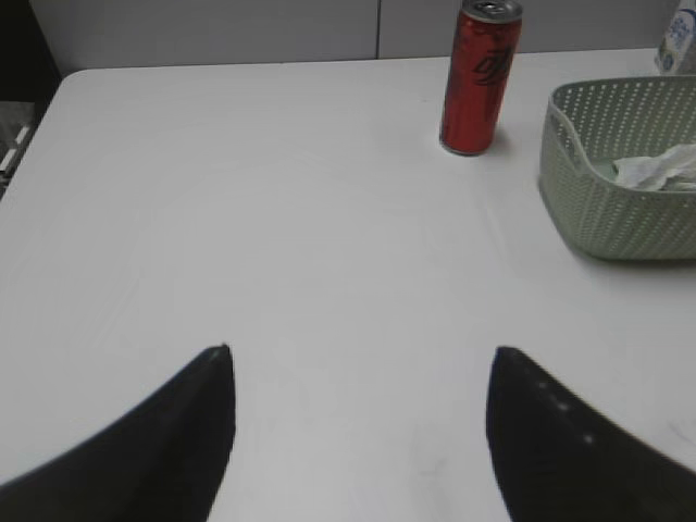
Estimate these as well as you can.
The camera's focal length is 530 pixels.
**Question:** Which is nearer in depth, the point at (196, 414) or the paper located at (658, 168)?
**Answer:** the point at (196, 414)

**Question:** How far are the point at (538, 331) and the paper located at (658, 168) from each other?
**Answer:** roughly 207 millimetres

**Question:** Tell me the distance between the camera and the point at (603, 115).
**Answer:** roughly 513 millimetres

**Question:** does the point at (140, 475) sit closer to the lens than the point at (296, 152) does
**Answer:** yes

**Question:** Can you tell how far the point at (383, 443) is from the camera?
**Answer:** roughly 351 millimetres

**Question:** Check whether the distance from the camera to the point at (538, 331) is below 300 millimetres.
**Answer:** no

